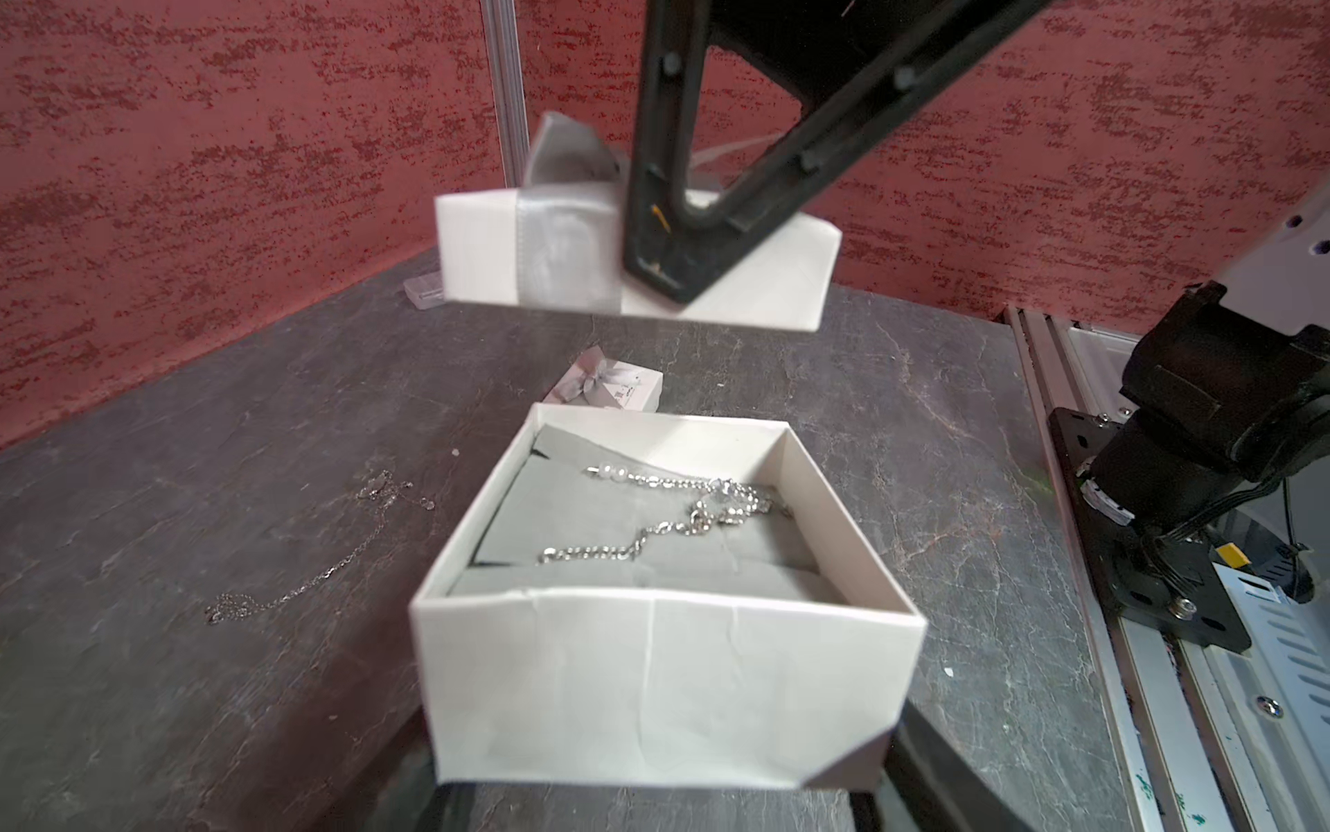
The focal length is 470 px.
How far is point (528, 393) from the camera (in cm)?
41.4
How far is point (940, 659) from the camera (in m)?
0.264
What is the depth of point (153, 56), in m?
0.363
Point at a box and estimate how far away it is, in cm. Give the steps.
Position in the image: (575, 686)
Opposite edges: (418, 591), (910, 601)
Size in the image = sqrt((910 - 418)**2 + (601 - 591)**2) = 492 px
Real size ~ 7.1 cm
Depth = focal length * real size / size in the image = 470 * 7.1 / 492 = 6.8 cm
